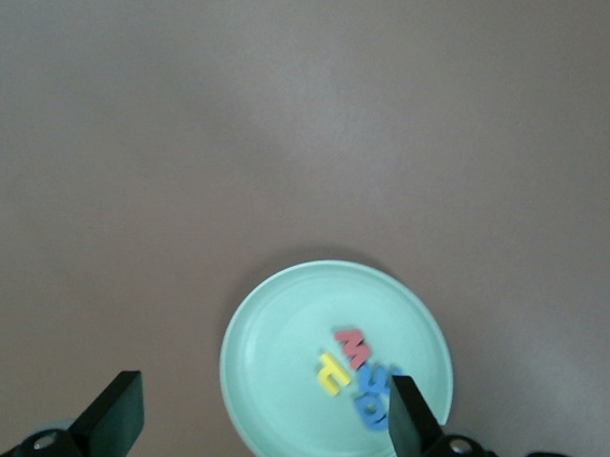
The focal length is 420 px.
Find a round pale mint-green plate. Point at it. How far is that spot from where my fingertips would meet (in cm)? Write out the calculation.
Where the fingertips would meet: pixel (266, 395), depth ≈ 16.4 cm
Round pale mint-green plate: pixel (307, 432), depth ≈ 38.1 cm
Ahead = object depth − fingertip depth = 38.1 − 16.4 = 21.7 cm
Right of the fingertips ≈ 2.3 cm
Down from the fingertips ≈ 11.7 cm
Total distance = √(ahead² + right² + down²) = √(21.7² + 2.3² + 11.7²) = 24.8 cm
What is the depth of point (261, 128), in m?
0.396
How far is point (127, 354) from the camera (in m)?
0.431
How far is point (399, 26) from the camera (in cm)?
36.6
